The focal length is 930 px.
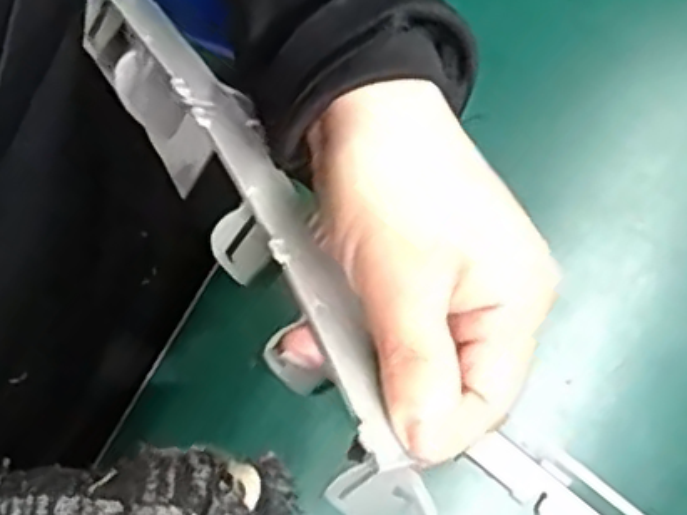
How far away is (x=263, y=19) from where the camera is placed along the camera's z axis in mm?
313

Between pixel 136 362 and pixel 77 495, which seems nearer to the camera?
pixel 77 495

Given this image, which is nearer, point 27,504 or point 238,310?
point 27,504

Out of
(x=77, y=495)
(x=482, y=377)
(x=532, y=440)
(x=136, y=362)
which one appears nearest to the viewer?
(x=77, y=495)

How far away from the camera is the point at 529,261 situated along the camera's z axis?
0.263 metres

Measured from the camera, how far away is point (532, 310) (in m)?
0.259

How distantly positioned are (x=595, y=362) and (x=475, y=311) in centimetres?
25.9

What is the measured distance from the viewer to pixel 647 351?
1.648 feet

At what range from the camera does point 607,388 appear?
0.493 meters

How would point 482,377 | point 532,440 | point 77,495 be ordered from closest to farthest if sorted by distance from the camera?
point 77,495, point 482,377, point 532,440

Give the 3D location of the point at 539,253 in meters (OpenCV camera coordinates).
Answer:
(0.055, -0.001, 0.265)

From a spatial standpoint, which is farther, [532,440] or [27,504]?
[532,440]

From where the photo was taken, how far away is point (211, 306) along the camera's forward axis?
0.481 meters

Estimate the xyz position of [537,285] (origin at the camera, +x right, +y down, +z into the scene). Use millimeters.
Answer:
(54, 8, 261)

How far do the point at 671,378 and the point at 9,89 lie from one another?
371 mm

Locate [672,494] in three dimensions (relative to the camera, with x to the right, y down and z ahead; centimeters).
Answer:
(16.7, 12.0, 47.5)

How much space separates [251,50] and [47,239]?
7.32 inches

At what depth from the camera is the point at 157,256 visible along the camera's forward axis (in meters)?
0.550

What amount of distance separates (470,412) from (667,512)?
262mm

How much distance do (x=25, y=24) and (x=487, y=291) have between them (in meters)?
0.153

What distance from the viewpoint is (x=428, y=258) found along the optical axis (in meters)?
0.258

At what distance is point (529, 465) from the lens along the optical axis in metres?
0.469

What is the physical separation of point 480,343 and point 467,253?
25 mm
